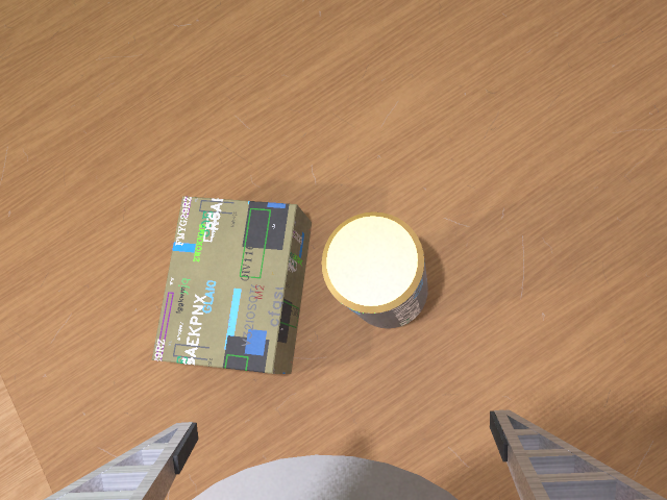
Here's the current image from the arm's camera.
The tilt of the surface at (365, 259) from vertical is 90 deg.
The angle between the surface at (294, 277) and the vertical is 0 deg.
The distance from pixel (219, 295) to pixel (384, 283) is 15.0 cm.
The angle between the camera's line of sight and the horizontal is 73 deg.
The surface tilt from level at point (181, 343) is 0 deg.
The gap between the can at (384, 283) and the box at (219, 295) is 4.1 cm.
